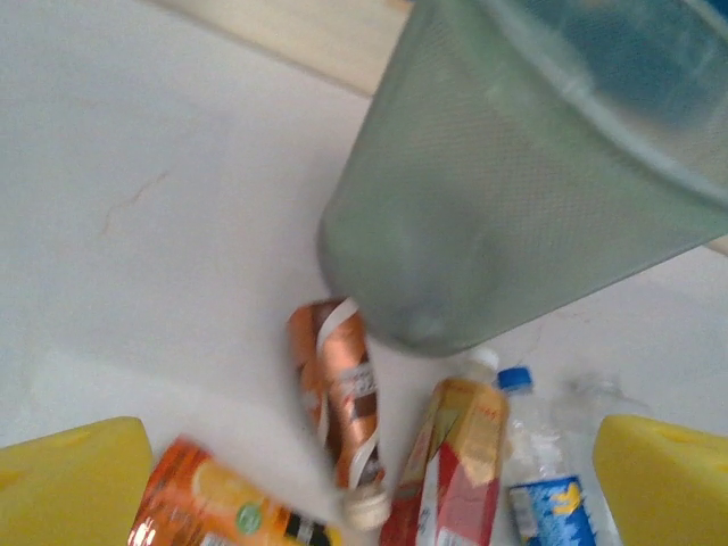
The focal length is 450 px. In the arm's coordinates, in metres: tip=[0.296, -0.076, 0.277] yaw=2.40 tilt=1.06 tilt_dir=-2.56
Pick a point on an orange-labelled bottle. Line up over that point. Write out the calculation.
Orange-labelled bottle: at (209, 513)
Spot straight below the gripper: (227, 508)
Offset right in the image ≈ -0.009 m
Offset up in the image ≈ -0.002 m
Image right, in the arm's axes = (cos(yaw), sin(yaw)) = (cos(2.40), sin(2.40)) = (-0.737, 0.675)
Image up, in the arm's axes = (-sin(yaw), cos(yaw)) = (-0.675, -0.737)
Move = offset right · image right + offset up · image up = -0.009 · (-0.737, 0.675) + (-0.002) · (-0.675, -0.737) = (0.008, -0.005) m
Target = tip + move = (0.296, -0.076) + (0.008, -0.005) = (0.304, -0.081) m
Distance to move = √(0.008² + (-0.005)²) = 0.009 m
Lined up before moving (within 0.02 m)? 0.009 < 0.02, so yes
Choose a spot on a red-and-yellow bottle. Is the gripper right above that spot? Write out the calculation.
Red-and-yellow bottle: at (451, 477)
Spot straight below the gripper: (227, 508)
Offset right in the image ≈ 0.148 m
Offset up in the image ≈ 0.024 m
Image right, in the arm's axes = (cos(yaw), sin(yaw)) = (cos(2.40), sin(2.40)) = (-0.737, 0.675)
Image up, in the arm's axes = (-sin(yaw), cos(yaw)) = (-0.675, -0.737)
Move = offset right · image right + offset up · image up = 0.148 · (-0.737, 0.675) + 0.024 · (-0.675, -0.737) = (-0.125, 0.082) m
Target = tip + move = (0.296, -0.076) + (-0.125, 0.082) = (0.171, 0.006) m
Distance to move = √((-0.125)² + 0.082²) = 0.149 m
Lined up (within 0.02 m)? 0.149 ≥ 0.02, so no
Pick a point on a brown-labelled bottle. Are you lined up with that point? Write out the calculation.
Brown-labelled bottle: at (340, 393)
Spot straight below the gripper: (227, 508)
Offset right in the image ≈ 0.069 m
Offset up in the image ≈ 0.077 m
Image right, in the arm's axes = (cos(yaw), sin(yaw)) = (cos(2.40), sin(2.40)) = (-0.737, 0.675)
Image up, in the arm's axes = (-sin(yaw), cos(yaw)) = (-0.675, -0.737)
Move = offset right · image right + offset up · image up = 0.069 · (-0.737, 0.675) + 0.077 · (-0.675, -0.737) = (-0.103, -0.010) m
Target = tip + move = (0.296, -0.076) + (-0.103, -0.010) = (0.193, -0.086) m
Distance to move = √((-0.103)² + (-0.010)²) = 0.103 m
Lined up (within 0.02 m)? 0.103 ≥ 0.02, so no
